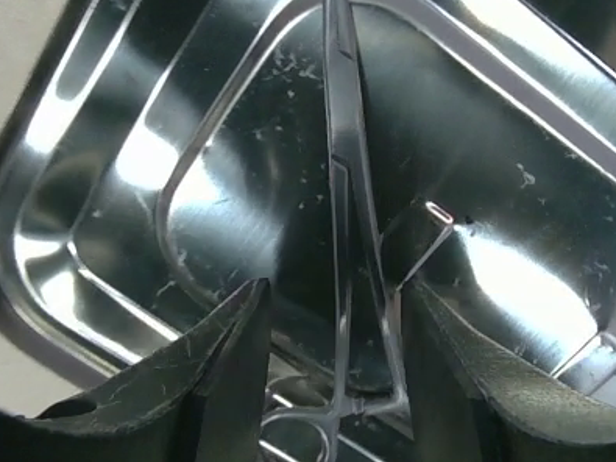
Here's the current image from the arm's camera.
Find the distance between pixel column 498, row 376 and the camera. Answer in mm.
~84 millimetres
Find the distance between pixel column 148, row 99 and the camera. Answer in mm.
~144 millimetres
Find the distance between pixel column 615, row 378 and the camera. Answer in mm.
~159 millimetres
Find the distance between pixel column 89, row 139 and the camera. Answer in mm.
~150 millimetres
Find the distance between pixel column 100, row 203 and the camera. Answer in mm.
~156 millimetres
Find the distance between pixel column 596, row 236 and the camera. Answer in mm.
~145 millimetres
